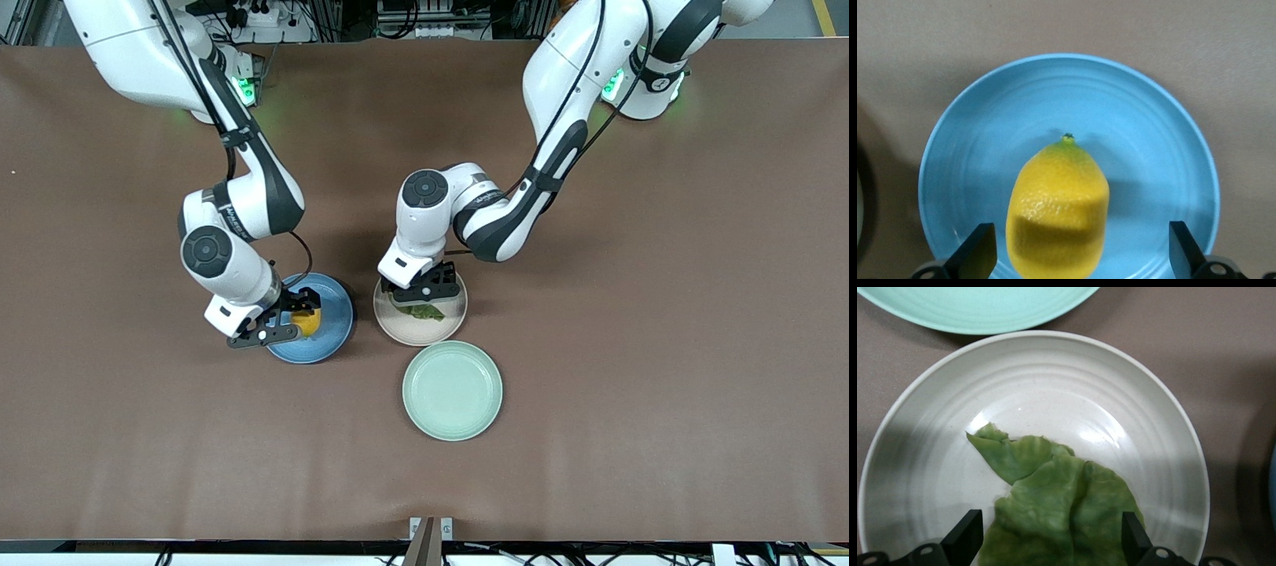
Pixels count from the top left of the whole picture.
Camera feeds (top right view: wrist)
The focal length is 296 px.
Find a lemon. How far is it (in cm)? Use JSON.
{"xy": [1058, 213], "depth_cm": 15.4}
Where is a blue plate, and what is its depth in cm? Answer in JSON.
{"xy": [1162, 140], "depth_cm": 19.5}
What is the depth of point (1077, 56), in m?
0.181
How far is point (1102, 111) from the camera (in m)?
0.198
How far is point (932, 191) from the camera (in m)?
0.200
